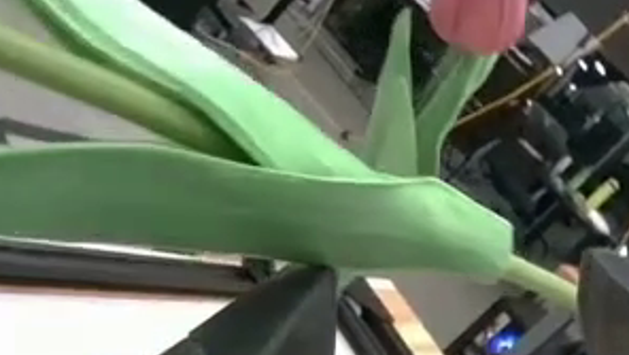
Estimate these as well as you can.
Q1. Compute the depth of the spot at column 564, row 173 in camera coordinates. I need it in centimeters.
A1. 418.5 cm

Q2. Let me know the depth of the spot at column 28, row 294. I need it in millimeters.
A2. 434 mm

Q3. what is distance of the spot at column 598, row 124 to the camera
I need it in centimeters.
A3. 432.6 cm

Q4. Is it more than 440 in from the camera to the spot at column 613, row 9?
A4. Nope

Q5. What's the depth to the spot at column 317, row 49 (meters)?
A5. 5.476 m

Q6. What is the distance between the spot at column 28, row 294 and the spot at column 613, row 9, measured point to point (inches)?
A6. 187.6 in

